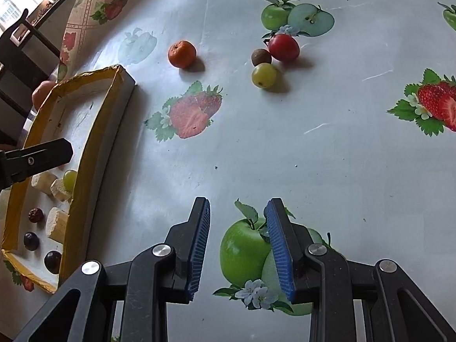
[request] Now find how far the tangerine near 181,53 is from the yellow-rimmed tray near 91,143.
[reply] 14.8 cm or so.
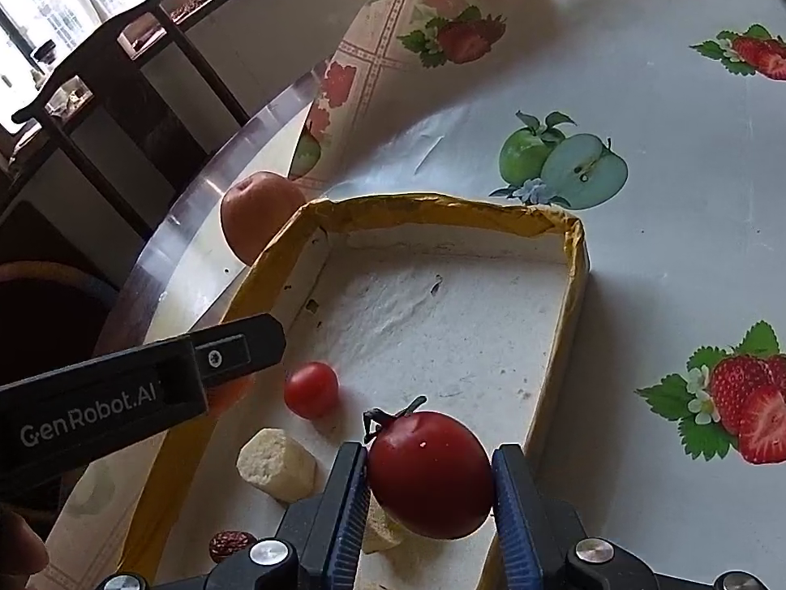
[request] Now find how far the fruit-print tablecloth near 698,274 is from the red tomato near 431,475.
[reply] 20.9 cm or so.
